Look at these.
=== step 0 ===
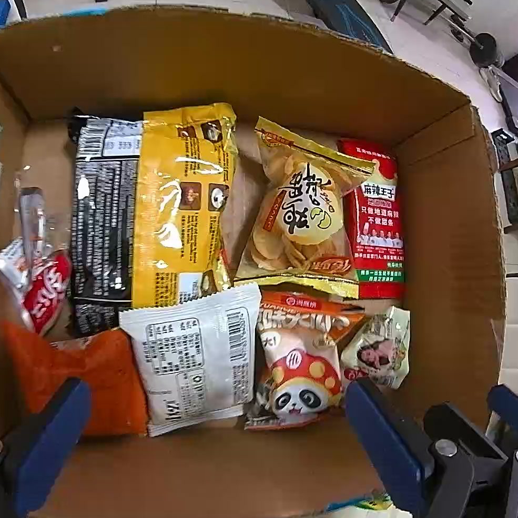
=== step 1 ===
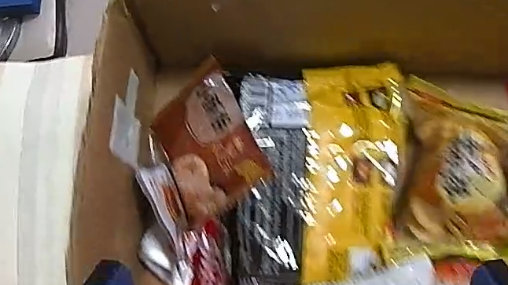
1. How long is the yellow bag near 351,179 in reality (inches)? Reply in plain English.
5.1 inches or so.
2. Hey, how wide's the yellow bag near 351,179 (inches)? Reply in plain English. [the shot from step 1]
Approximately 2.2 inches.
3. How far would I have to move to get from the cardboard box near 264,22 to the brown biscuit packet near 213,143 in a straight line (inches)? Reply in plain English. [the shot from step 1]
Straight line: 2.9 inches.
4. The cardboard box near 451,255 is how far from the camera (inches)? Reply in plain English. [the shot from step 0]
About 7.7 inches from the camera.
